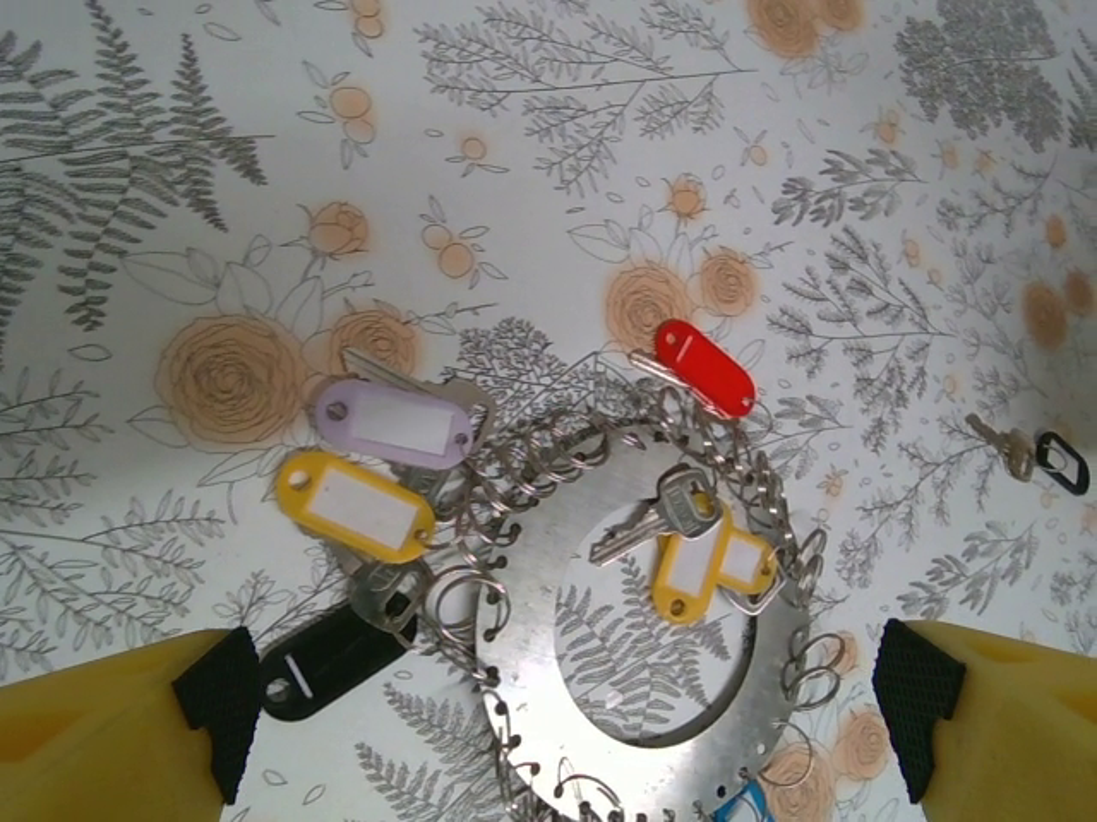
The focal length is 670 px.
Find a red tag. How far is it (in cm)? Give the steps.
Pixel: (688, 351)
Endpoints: (658, 328), (751, 406)
Span in the image = sqrt((751 - 658)**2 + (406 - 328)**2) = 121 px
True span ~ 5.0 cm
Distance = focal length * true span / span in the image = 670 * 5.0 / 121 = 27.7 cm
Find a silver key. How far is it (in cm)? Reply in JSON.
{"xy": [679, 512], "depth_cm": 24.4}
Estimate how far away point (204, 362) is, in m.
0.191
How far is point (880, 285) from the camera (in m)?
0.314
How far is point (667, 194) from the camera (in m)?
0.268
